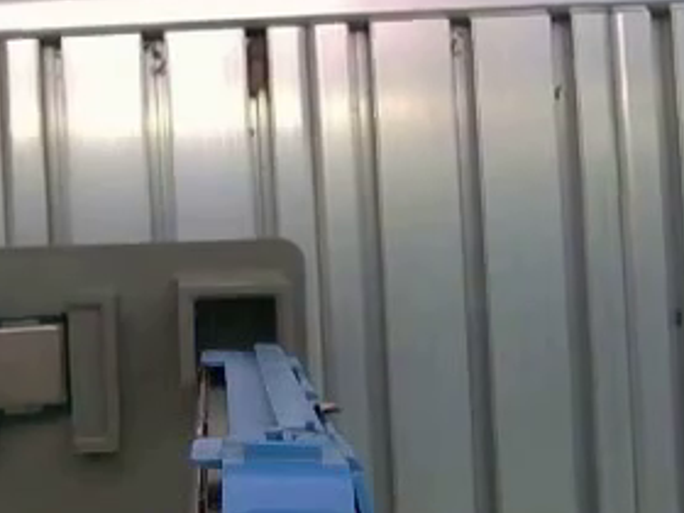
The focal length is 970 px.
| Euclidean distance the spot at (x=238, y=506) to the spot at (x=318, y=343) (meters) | 0.250 |
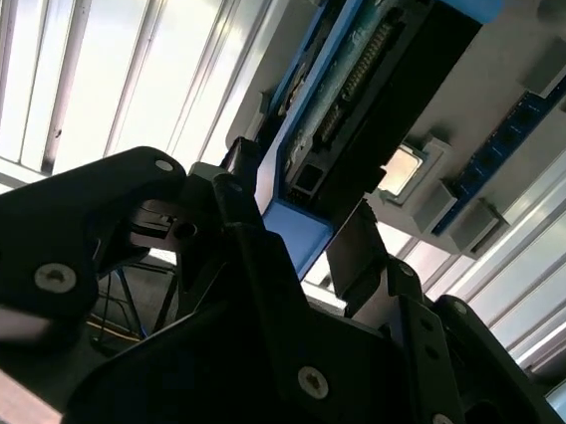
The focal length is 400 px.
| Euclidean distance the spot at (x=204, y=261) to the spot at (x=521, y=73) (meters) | 0.236 |
